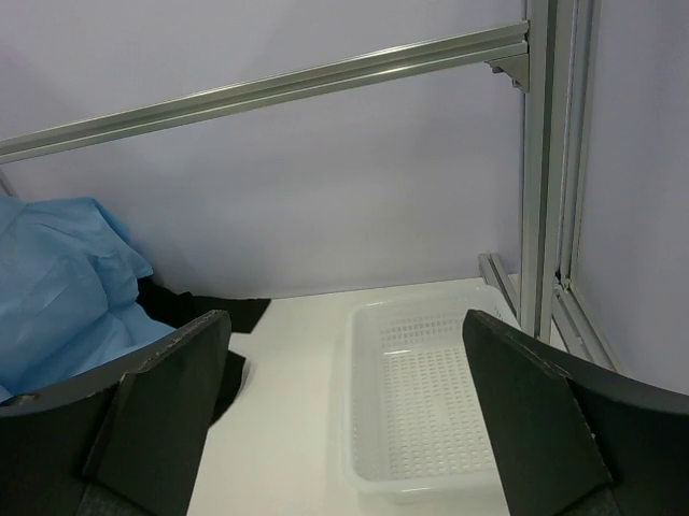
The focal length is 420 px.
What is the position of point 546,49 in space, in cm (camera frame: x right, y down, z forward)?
(19.4, -20.9, 40.9)

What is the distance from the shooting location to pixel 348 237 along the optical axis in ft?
3.033

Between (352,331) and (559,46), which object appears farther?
(352,331)

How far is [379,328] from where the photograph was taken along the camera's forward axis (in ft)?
2.495

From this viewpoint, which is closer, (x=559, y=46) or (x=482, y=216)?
(x=559, y=46)

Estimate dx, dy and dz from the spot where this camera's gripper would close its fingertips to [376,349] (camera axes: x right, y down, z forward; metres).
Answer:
(0.051, 0.138, 0.611)

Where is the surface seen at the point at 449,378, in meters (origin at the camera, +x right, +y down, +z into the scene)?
(0.167, 0.193, 0.698)

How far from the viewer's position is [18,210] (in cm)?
65.9

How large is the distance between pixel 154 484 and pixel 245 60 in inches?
28.89

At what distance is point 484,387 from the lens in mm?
129

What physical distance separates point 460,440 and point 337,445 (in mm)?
182

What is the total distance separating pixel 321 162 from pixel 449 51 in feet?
1.425

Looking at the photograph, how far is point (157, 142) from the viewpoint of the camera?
837mm

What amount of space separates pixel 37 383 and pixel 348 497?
563mm

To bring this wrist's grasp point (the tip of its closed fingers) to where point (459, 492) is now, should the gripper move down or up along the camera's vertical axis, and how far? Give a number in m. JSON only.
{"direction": "down", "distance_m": 0.279}

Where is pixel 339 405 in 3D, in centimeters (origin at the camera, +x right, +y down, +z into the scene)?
(-1.5, 23.8, 70.0)

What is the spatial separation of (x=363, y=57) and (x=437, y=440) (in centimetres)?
51.7

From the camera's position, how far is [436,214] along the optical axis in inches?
34.38

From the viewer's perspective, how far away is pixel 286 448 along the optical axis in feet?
2.132

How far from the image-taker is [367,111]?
0.767m

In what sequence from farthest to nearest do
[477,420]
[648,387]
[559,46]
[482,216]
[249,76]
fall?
[482,216], [249,76], [477,420], [559,46], [648,387]

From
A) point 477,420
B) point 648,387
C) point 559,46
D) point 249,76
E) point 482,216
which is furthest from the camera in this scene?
point 482,216

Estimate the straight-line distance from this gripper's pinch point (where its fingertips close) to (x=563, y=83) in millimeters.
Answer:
405

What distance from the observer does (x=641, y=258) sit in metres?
0.580

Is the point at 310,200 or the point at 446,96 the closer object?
the point at 446,96

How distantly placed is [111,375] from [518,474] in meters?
0.098

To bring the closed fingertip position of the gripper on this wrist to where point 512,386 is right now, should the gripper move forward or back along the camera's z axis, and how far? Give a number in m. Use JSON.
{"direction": "back", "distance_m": 0.043}
